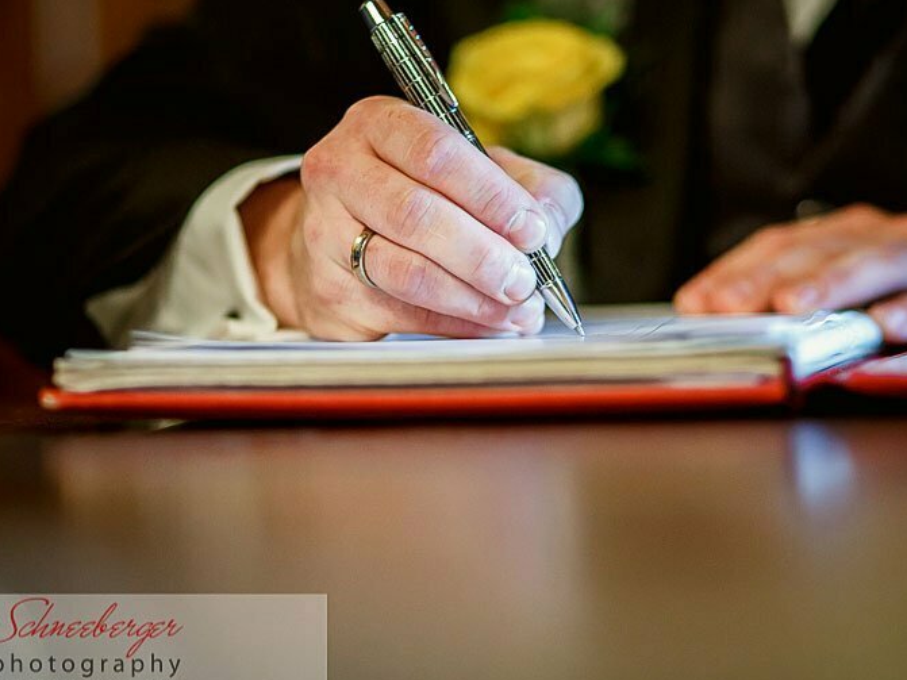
The vector from the silver ballpoint pen at pixel (448, 111) to the pen clip at pixel (425, 60) has a length of 18mm.
The surface at (97, 637) sits 387mm from the camera.
The silver ballpoint pen at pixel (448, 111) sits 536mm from the camera.
Checking the pen clip at pixel (425, 60) against the surface at (621, 522), the one with less depth is the surface at (621, 522).
The distance from the camera to the surface at (296, 609) comes out to 379mm.
